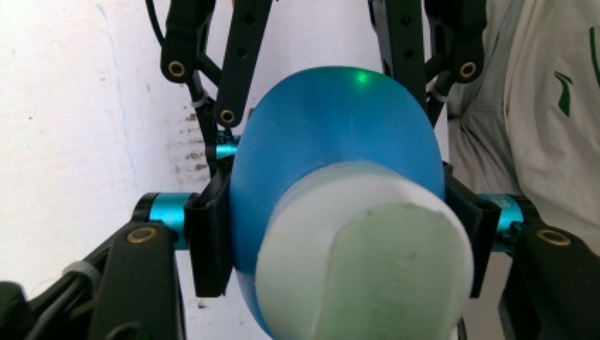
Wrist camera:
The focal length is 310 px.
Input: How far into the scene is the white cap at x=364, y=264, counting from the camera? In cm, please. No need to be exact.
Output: 5 cm
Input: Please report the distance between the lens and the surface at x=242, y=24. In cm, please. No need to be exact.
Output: 10 cm
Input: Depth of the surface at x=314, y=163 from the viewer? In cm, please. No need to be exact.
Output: 7 cm
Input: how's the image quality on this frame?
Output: Bright enough, slightly soft and grainy
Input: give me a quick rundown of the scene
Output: A blue rounded bottle with a whitish cap sits between the black gripper jaws, with a small green light spot on the blue surface. The gripper linkages have teal and brass-coloured joints. Behind it is a pale, marked surface, with light grey fabric on the right.
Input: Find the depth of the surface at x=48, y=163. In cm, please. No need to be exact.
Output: 27 cm
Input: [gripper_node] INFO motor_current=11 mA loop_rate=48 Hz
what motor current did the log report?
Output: The log reported a motor current of 11 mA.
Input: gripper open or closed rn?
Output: Partly open, jaws around an object
